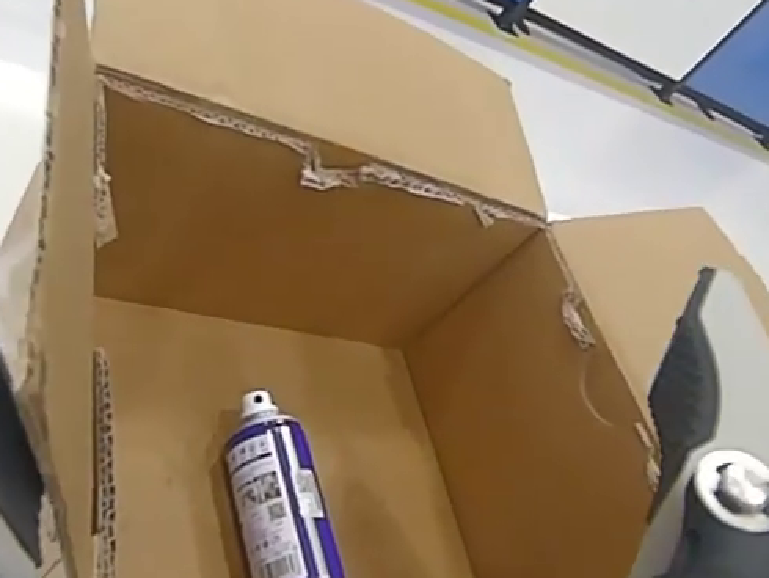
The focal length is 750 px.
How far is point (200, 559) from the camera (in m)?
0.374
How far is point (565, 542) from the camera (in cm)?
41.6
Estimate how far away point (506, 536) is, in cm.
45.0
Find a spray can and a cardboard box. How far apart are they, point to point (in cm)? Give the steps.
Spray can: pixel (269, 464), depth ≈ 38.2 cm
Cardboard box: pixel (283, 187), depth ≈ 39.9 cm
Offset across the image ≈ 14.2 cm
Depth offset = 39.9 - 38.2 = 1.7 cm
Total distance = √(offset across the image² + depth offset²) = √(14.2² + 1.7²) = 14.3 cm
